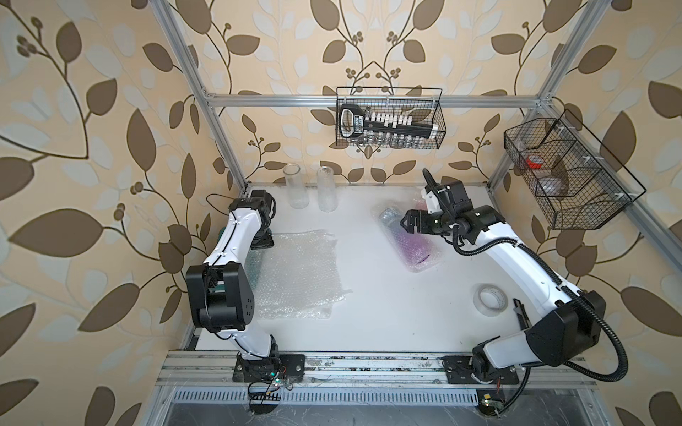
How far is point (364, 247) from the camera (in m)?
1.01
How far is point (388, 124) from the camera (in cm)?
84.1
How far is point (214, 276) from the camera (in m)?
0.49
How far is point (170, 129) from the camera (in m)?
0.79
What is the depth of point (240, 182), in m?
1.24
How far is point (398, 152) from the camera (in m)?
1.14
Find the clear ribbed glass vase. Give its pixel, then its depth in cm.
(328, 201), 114.9 cm
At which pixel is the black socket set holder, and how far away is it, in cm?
(353, 120), 85.4 cm
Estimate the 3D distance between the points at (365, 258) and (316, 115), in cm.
57.3
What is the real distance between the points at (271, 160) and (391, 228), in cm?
61.5
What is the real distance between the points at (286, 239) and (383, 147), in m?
0.57
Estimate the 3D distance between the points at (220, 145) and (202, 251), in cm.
43.2
